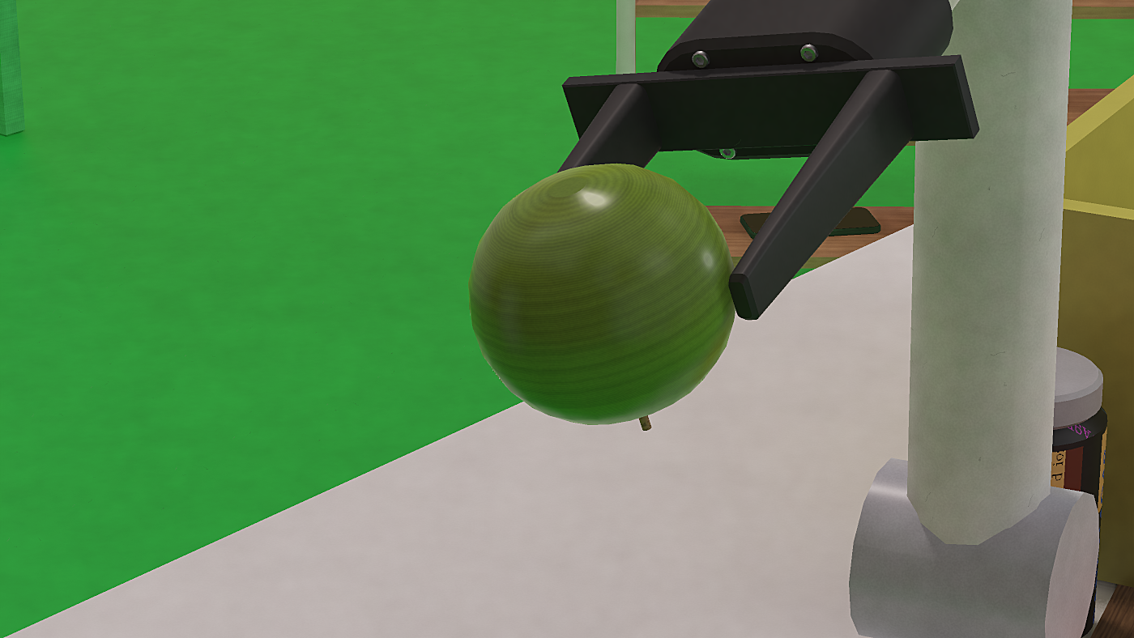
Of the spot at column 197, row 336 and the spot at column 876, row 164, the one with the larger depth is the spot at column 197, row 336.
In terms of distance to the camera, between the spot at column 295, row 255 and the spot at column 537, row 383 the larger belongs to the spot at column 295, row 255.
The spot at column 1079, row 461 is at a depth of 1.2 metres.
